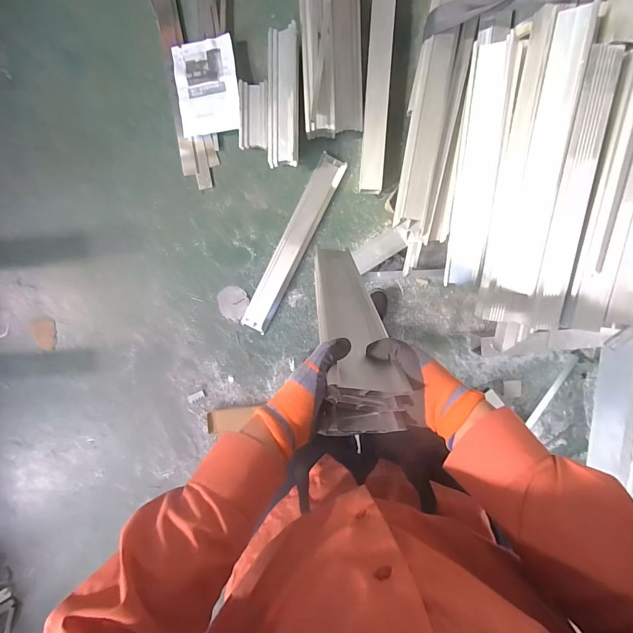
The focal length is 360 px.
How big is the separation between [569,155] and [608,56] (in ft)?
0.728

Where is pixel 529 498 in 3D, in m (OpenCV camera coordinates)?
(0.190, 0.162, 0.322)

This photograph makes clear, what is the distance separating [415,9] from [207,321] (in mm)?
1316

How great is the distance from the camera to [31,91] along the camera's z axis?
1.335 metres

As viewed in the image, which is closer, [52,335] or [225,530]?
[225,530]

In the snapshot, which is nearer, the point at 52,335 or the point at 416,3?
the point at 416,3

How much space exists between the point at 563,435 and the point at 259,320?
49.57 inches

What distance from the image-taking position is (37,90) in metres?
1.332

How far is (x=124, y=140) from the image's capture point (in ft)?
4.299

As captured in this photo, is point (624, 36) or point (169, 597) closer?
point (169, 597)

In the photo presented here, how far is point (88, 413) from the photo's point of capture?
4.754 ft

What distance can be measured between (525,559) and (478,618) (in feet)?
0.500

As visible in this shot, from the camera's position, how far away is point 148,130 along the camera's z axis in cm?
130.6

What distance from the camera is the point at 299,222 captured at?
1.312 m

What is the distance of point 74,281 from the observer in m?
1.392

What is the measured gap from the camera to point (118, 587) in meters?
0.270

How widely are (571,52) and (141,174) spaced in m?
1.349

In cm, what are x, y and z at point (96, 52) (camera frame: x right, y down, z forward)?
(-78.4, -94.1, 128.5)

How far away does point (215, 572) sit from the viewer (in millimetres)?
308

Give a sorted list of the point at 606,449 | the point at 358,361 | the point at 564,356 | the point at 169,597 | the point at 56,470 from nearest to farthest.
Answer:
the point at 169,597 < the point at 358,361 < the point at 606,449 < the point at 564,356 < the point at 56,470

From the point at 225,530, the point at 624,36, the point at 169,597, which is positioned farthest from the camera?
the point at 624,36

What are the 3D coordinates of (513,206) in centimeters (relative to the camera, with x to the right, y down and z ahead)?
(54.9, -30.6, 100.6)

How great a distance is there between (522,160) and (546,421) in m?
0.988
